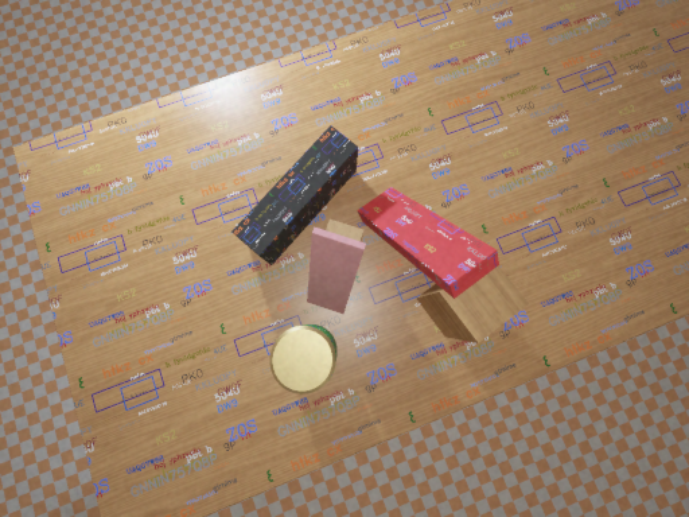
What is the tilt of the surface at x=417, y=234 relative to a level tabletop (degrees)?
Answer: approximately 42°
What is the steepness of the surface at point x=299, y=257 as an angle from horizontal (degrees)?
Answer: approximately 0°
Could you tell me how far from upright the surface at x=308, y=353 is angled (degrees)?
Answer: approximately 90°
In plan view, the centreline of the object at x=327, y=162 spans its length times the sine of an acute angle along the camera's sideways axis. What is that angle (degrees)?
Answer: approximately 39°
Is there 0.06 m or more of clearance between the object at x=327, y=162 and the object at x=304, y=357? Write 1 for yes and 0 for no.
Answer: 1
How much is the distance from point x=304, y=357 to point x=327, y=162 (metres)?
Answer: approximately 0.25 m
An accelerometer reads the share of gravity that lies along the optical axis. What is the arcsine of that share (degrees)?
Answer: approximately 80°
